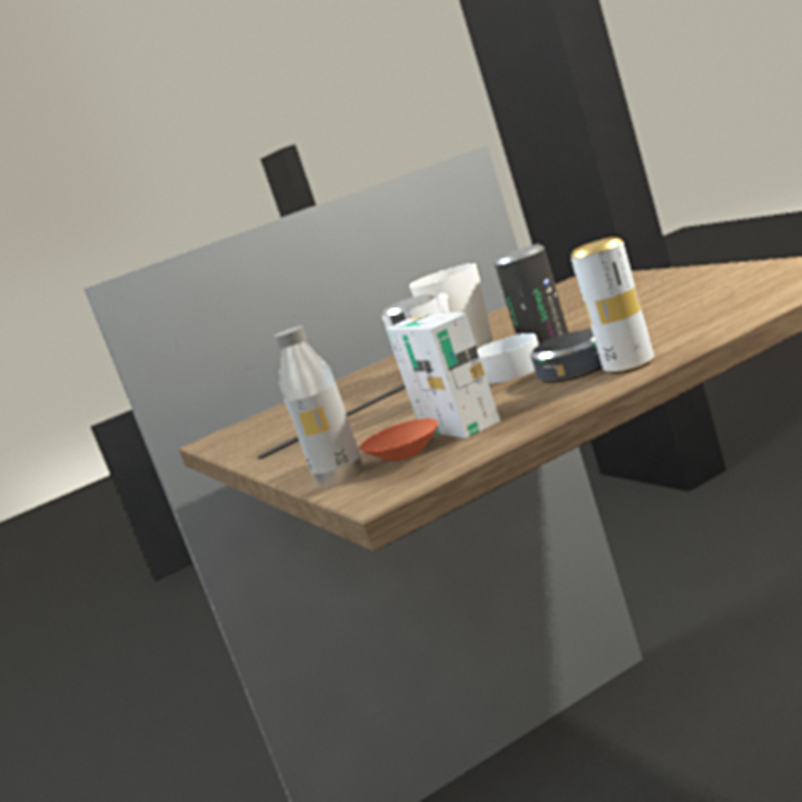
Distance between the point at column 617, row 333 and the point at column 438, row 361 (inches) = 7.5 in
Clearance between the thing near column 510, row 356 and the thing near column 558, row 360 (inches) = 1.0 in
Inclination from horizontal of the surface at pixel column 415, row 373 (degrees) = 90°
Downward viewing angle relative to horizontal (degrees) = 13°
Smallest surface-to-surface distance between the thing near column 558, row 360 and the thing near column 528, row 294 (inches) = 4.6 in
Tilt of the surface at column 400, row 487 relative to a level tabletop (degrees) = 0°
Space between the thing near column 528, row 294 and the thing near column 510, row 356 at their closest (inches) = 1.9 in
